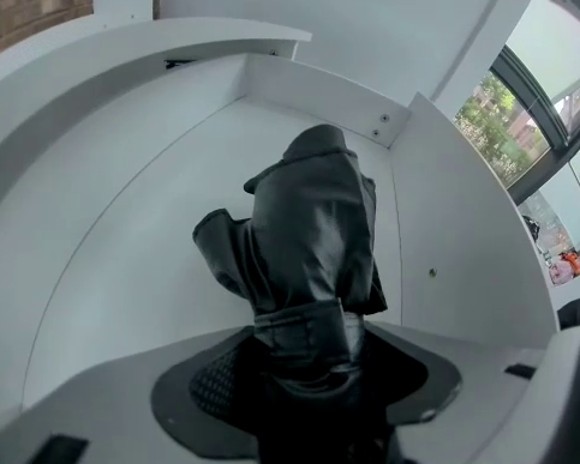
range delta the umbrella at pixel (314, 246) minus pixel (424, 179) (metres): -0.078
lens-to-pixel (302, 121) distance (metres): 0.271
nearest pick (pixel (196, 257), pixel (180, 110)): pixel (196, 257)
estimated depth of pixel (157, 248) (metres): 0.130
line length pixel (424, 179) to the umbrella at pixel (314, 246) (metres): 0.165
